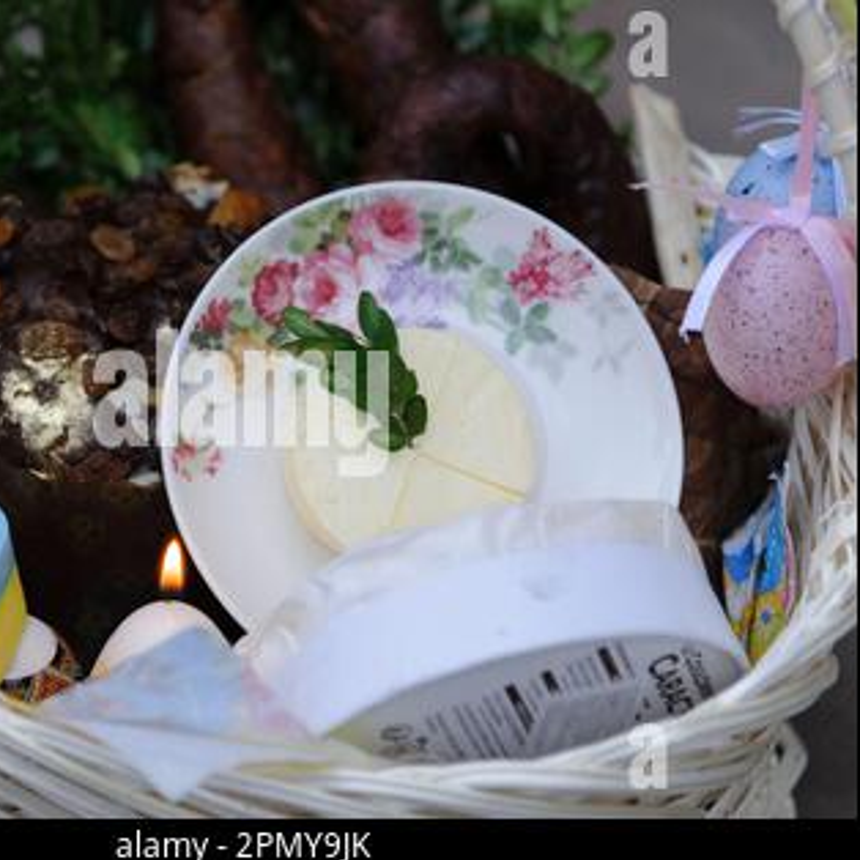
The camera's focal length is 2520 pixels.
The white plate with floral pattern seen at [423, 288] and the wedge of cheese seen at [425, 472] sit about 0.076 meters from each other.
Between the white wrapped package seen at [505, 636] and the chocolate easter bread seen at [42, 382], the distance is 0.183 meters.
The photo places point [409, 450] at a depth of 0.744 meters.
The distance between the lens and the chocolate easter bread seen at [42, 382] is 0.755 meters.
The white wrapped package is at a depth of 0.643 meters.
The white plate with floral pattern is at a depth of 0.792 meters.
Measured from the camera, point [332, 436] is 0.752 meters away.
